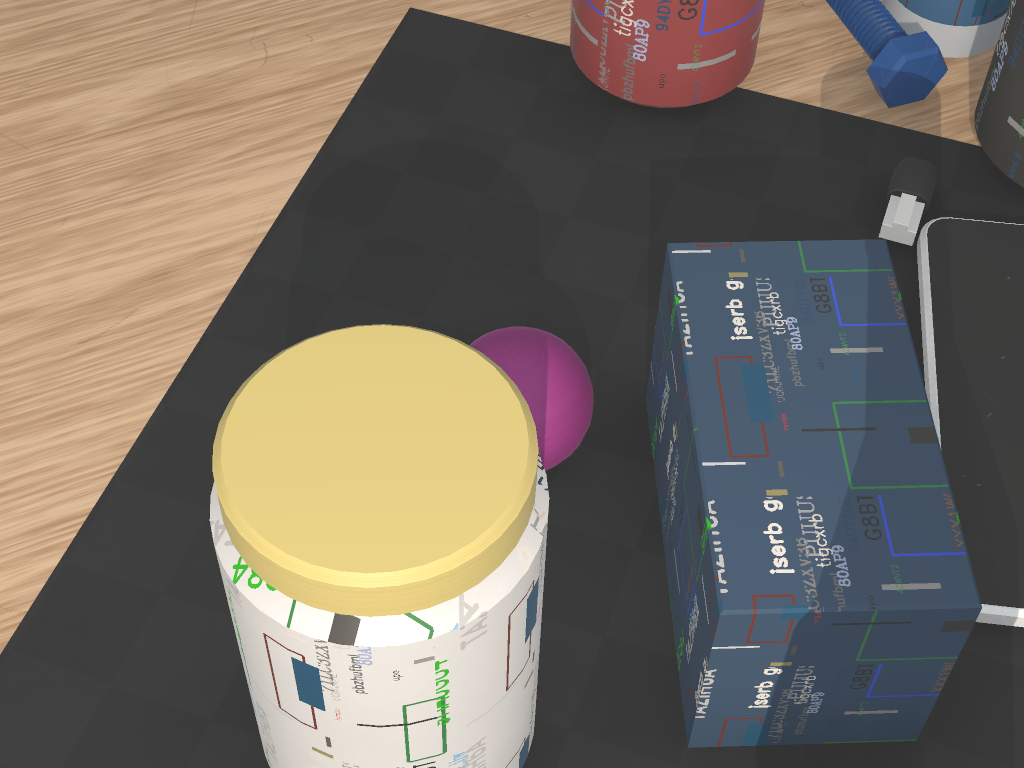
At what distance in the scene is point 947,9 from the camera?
578 millimetres

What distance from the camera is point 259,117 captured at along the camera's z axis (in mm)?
567

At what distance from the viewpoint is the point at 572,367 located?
44.6 cm

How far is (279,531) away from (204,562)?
15.1 centimetres

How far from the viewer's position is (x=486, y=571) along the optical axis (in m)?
0.313

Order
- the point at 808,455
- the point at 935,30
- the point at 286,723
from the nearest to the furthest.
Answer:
the point at 286,723 < the point at 808,455 < the point at 935,30

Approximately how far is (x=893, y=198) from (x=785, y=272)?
4.88 inches

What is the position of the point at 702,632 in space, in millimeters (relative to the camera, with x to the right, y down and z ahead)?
(47, 61, 386)

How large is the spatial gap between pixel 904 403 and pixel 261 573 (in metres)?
0.176

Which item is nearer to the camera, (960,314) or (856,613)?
(856,613)

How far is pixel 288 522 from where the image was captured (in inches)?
12.07

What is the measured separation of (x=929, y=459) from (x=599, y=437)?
0.119 metres

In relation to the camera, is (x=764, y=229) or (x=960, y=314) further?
(x=764, y=229)

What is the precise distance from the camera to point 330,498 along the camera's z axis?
0.310 meters

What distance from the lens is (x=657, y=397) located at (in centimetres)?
46.0

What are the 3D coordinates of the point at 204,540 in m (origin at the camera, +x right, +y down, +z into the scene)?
(-0.089, 0.045, 0.453)

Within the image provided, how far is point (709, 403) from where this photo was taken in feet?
1.304
